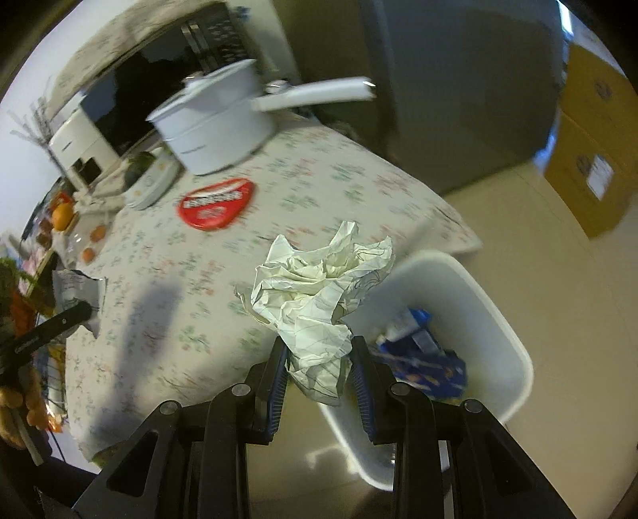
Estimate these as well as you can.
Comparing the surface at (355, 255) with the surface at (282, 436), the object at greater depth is the surface at (282, 436).
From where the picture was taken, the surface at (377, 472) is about 19.3 cm away.
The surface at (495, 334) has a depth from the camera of 23.4 cm.
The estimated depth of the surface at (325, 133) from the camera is 39.2 cm.
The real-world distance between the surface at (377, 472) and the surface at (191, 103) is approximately 55.5 cm.
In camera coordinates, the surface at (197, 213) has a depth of 31.9 cm.
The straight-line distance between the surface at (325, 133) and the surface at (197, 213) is 26.4 cm.
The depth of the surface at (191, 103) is 27.6 cm.
